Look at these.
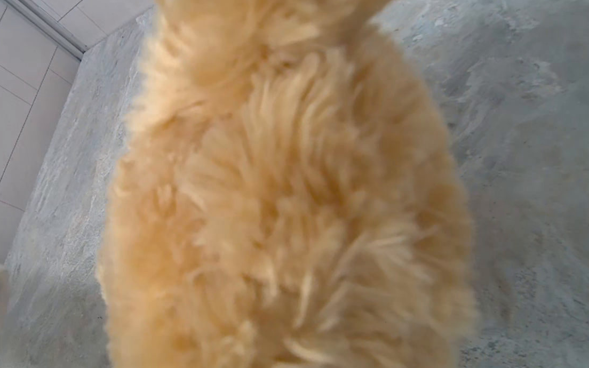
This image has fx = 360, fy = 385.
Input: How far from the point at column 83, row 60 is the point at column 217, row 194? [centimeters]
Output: Straight line: 84.8cm.
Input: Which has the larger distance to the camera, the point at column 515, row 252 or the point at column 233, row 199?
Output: The point at column 515, row 252 is further.
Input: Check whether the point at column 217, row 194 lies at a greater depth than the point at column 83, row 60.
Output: No
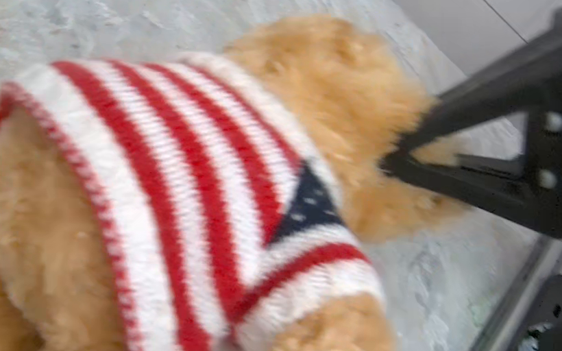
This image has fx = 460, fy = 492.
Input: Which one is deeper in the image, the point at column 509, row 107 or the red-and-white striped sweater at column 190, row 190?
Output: My answer is the point at column 509, row 107.
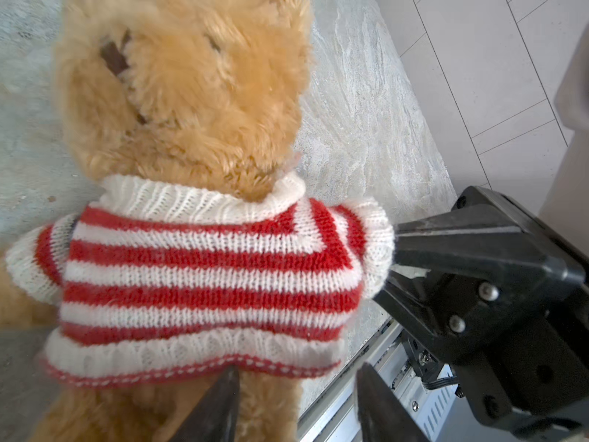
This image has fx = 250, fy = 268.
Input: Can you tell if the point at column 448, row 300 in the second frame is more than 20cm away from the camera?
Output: Yes
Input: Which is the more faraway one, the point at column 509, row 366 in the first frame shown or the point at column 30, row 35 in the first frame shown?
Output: The farther one is the point at column 30, row 35 in the first frame shown.
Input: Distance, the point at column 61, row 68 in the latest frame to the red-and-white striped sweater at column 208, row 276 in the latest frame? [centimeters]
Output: I'd say 8.7cm.
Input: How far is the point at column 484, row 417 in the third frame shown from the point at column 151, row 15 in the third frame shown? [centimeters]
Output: Around 20.3cm, point to point.
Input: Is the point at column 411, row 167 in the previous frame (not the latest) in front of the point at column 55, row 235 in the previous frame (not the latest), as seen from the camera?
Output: No
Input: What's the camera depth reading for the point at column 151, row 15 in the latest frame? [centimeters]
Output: About 8.9cm.
